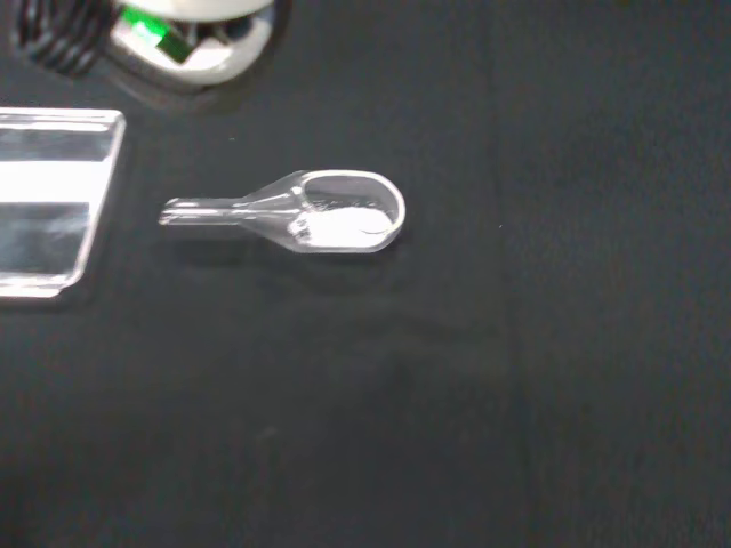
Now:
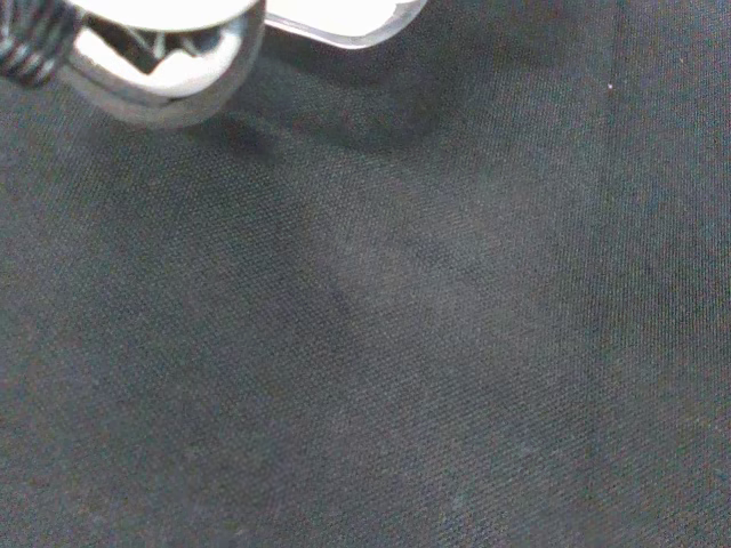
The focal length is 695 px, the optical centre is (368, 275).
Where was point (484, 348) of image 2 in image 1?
[468, 364]
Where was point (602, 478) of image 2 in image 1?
[531, 405]
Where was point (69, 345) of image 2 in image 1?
[302, 406]
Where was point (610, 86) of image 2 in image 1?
[500, 226]
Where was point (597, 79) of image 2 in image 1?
[495, 223]
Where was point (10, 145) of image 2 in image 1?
[254, 334]
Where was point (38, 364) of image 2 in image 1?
[293, 416]
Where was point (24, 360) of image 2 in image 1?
[288, 416]
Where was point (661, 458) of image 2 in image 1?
[556, 391]
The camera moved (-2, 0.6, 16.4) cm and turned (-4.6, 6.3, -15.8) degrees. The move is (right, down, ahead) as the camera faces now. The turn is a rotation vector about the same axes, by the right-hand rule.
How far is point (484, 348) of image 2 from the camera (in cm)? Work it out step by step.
Same point in image 1: (468, 364)
Lens distortion: small
Without the rotation = (468, 364) rotated by (4.6, -6.3, 15.8) degrees = (371, 321)
Parallax in x = 371 - 484 = -113 px
Pixels from centre = 371 - 368 = 3 px
Depth = (focal length * move right - pixels from centre * move ahead) / parallax = (695 * (-2) - 3 * 16.4) / (-113) = (-1390 - 49.2) / (-113) = -1439.2 / (-113) = 12.7 cm
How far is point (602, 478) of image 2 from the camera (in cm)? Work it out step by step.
Same point in image 1: (531, 405)
Lens distortion: small
Without the rotation = (531, 405) rotated by (4.6, -6.3, 15.8) degrees = (419, 375)
Parallax in x = 419 - 602 = -183 px
Pixels from centre = 419 - 368 = 51 px
Depth = (focal length * move right - pixels from centre * move ahead) / parallax = (695 * (-2) - 51 * 16.4) / (-183) = (-1390 - 836.4) / (-183) = -2226.4 / (-183) = 12.2 cm
